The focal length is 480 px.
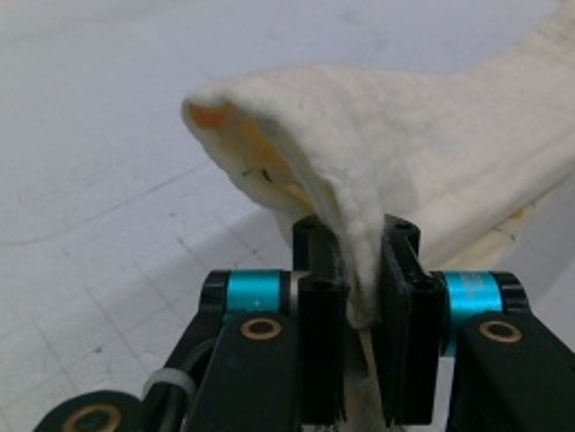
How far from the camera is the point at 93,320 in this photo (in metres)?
0.17

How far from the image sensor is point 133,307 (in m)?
0.17

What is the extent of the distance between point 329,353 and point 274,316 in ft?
0.04

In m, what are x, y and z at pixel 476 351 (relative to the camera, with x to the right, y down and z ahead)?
(0.026, 0.019, 0.065)

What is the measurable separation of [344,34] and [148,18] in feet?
0.44

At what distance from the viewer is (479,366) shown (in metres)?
0.06

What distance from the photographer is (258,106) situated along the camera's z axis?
0.353 feet

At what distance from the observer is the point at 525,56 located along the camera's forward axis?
240 millimetres

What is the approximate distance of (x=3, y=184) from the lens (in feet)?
0.70

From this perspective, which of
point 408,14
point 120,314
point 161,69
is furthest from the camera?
point 408,14

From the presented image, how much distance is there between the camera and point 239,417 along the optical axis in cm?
5.6

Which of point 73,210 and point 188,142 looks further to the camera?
point 188,142

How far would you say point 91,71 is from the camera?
0.921 ft

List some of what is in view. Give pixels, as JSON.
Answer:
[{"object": "cloth", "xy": [410, 144]}]

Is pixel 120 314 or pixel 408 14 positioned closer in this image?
pixel 120 314

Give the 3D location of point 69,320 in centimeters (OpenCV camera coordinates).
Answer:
(-7.6, 3.7, 16.8)

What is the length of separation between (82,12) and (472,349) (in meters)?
0.35

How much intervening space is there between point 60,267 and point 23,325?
0.03 meters
